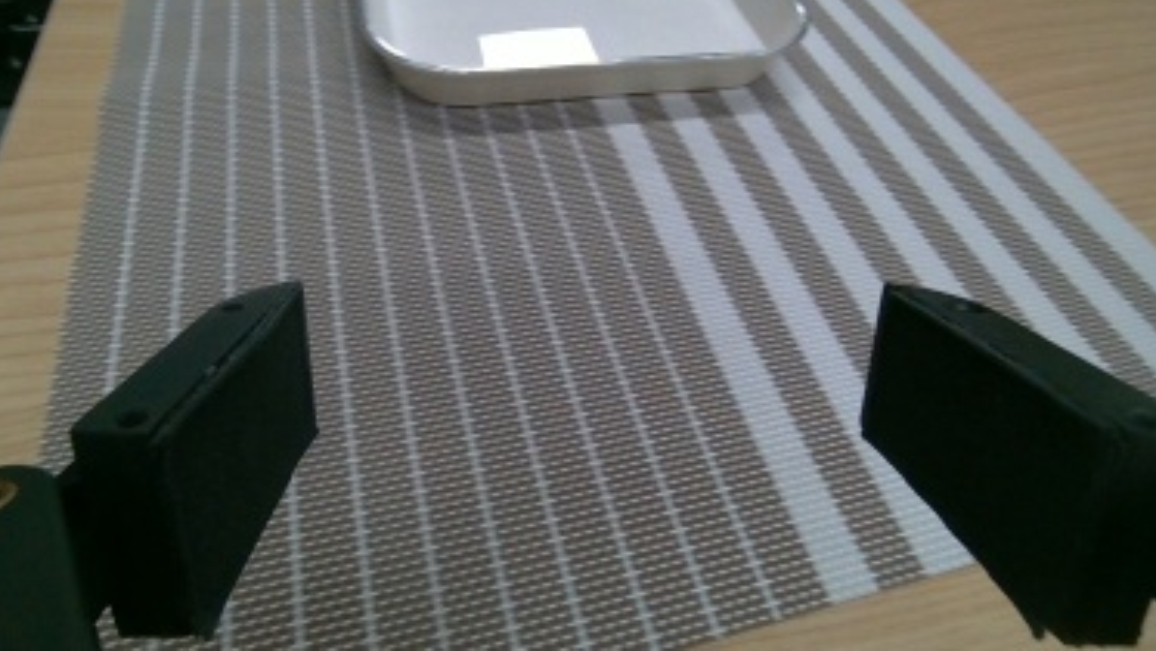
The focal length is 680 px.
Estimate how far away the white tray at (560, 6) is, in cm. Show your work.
Actual size ≈ 15.9 cm
Endpoints: (364, 6), (804, 6)
Size in pixels = 804 − 364 = 440 px
Distance = focal length × actual size ÷ size in pixels = 680 × 15.9 ÷ 440 = 24.6 cm
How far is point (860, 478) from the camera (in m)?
0.150
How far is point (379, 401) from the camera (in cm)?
15.3
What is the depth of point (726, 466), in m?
0.149
